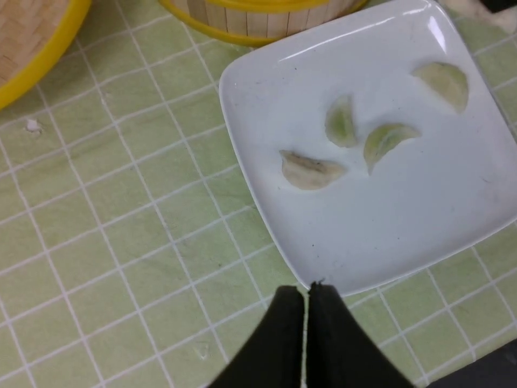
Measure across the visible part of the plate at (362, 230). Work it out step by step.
Actual size ~ 23.7 cm
Edge pixels: (322, 25), (426, 266)
Size in pixels = sqrt((426 - 322)**2 + (266 - 25)**2) = 262 px
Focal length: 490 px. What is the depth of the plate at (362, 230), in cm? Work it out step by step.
Depth = focal length * actual size / size in pixels = 490 * 23.7 / 262 = 44.3 cm
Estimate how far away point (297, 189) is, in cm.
42.9
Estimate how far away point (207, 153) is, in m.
0.435
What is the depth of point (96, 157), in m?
0.426
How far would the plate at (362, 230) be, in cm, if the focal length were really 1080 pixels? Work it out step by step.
Depth = focal length * actual size / size in pixels = 1080 * 23.7 / 262 = 97.7 cm
